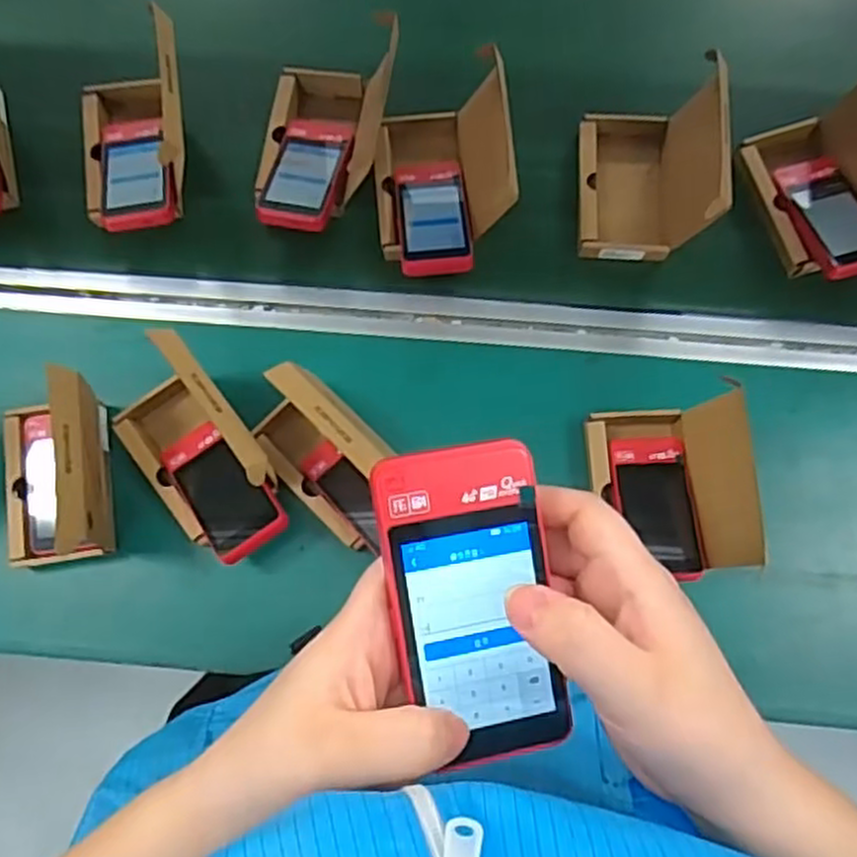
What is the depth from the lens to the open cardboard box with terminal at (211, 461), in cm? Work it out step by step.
Edge pixels: (147, 332), (285, 528)
True span across the line of sight ≈ 19.3 cm
Span in pixels = √((285 − 147)² + (528 − 332)²) = 240 px
Focal length ≈ 770 px
Distance from the camera = focal length × true span / span in pixels = 770 × 19.3 / 240 = 61.9 cm
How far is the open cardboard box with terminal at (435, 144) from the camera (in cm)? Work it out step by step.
Edge pixels: (480, 49), (480, 237)
True span across the line of sight ≈ 17.0 cm
Span in pixels = 237 − 49 = 188 px
Distance from the camera = focal length × true span / span in pixels = 770 × 17.0 / 188 = 69.6 cm
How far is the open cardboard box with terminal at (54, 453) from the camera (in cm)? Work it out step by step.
Edge pixels: (51, 364), (62, 562)
True span across the line of sight ≈ 15.9 cm
Span in pixels = √((62 − 51)² + (562 − 364)²) = 198 px
Distance from the camera = focal length × true span / span in pixels = 770 × 15.9 / 198 = 61.8 cm
